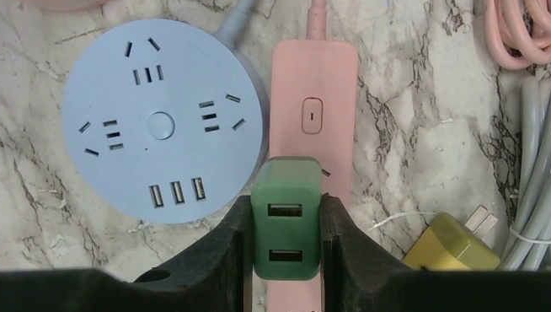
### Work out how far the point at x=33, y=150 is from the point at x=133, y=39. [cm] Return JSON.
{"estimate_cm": 10.8}

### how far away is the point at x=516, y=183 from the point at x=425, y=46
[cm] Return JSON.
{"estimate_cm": 9.9}

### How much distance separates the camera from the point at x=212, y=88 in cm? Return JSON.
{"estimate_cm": 19.0}

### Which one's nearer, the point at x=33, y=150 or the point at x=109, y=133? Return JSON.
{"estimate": "point at x=109, y=133"}

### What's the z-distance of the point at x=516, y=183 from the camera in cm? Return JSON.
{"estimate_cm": 20.8}

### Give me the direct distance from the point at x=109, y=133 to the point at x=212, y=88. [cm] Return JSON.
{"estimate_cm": 6.1}

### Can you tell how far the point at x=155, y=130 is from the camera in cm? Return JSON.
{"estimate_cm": 19.7}

